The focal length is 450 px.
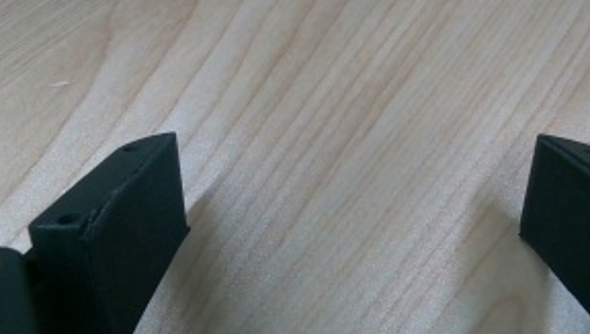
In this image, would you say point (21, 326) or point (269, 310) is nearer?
point (21, 326)

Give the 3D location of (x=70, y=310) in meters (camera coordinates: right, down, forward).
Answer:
(-0.033, 0.021, 0.067)

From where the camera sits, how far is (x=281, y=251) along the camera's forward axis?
10.1cm

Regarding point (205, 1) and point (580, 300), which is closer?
point (580, 300)

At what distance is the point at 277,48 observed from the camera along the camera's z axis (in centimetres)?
12.5

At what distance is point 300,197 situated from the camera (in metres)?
0.106

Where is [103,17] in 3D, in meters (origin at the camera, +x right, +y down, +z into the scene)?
(-0.056, -0.044, 0.132)

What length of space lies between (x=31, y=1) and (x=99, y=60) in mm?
34

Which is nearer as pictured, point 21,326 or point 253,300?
point 21,326

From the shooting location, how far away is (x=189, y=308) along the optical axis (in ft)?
0.318

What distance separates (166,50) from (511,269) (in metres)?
0.105

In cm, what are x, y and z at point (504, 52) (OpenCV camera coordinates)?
(5.9, -3.2, 12.1)

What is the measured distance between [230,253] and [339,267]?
0.080 ft

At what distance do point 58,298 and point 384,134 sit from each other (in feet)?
0.256

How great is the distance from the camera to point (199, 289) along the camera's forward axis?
0.322ft

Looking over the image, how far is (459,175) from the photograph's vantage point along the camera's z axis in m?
0.106

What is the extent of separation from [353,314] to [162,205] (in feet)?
0.148

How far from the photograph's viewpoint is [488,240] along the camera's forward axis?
0.099 metres

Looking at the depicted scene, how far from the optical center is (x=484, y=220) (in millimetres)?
101

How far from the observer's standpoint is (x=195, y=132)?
115 mm

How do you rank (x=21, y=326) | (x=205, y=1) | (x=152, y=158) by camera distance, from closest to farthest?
(x=21, y=326), (x=152, y=158), (x=205, y=1)

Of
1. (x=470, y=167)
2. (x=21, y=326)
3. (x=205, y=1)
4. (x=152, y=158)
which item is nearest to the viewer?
(x=21, y=326)

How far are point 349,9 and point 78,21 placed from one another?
0.079m
